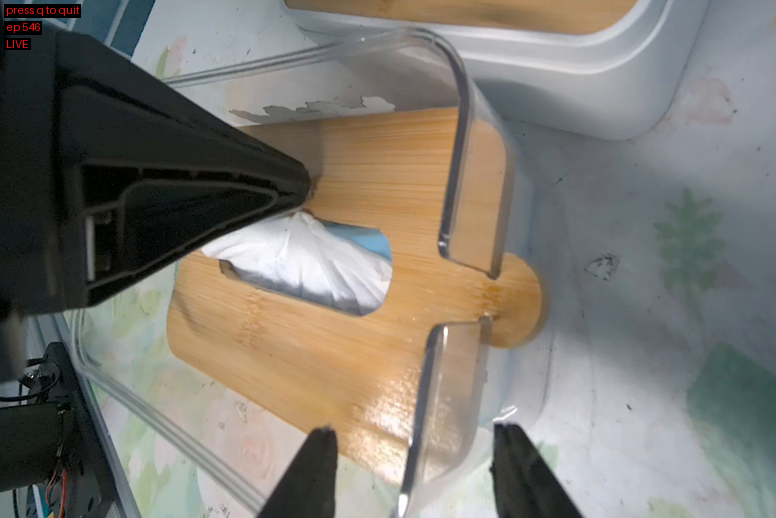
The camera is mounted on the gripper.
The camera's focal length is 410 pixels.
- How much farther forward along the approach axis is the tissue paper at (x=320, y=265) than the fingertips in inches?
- 2.7 inches
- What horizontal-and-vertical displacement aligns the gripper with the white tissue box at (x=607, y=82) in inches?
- 2.5 inches right, 2.5 inches up
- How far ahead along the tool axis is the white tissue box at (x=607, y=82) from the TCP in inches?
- 2.9 inches
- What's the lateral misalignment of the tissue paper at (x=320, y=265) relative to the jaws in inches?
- 1.3 inches left
